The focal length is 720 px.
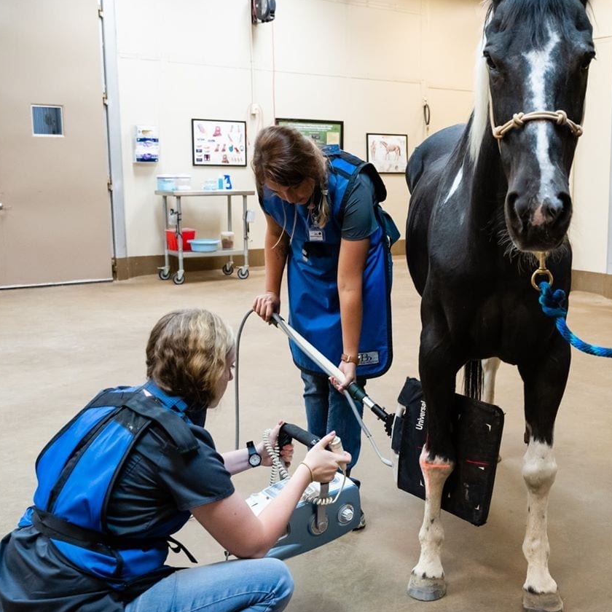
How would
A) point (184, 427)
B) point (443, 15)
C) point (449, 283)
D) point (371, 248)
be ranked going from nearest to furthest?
point (184, 427) < point (449, 283) < point (371, 248) < point (443, 15)

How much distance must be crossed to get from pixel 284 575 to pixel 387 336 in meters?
1.05

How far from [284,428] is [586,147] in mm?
5621

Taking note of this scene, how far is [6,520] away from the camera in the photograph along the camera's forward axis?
2.34 meters

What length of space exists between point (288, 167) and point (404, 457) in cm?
94

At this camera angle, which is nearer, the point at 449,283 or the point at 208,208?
the point at 449,283

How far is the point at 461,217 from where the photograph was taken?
1.89 metres

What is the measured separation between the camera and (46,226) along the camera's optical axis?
7141 mm

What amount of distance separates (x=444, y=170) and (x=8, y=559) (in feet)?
5.43

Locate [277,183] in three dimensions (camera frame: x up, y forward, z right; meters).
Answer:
(0.34, 2.01, -0.08)

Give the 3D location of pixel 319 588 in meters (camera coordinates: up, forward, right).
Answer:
(-0.78, 1.98, 0.04)

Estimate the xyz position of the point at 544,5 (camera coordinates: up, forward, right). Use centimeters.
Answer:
(61, 147, 49)

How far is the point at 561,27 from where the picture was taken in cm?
146

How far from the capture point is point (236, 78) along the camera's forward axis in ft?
26.2

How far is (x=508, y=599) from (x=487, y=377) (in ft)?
4.40

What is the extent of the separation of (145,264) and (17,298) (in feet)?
5.09

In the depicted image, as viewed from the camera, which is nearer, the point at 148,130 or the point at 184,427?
the point at 184,427

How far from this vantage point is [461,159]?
2.05 metres

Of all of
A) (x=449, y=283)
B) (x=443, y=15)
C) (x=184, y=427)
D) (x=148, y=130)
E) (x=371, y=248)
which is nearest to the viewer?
(x=184, y=427)

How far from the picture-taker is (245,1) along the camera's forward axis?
792 centimetres

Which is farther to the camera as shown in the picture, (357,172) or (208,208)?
(208,208)

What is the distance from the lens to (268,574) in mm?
1396

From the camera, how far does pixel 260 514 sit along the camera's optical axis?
144cm
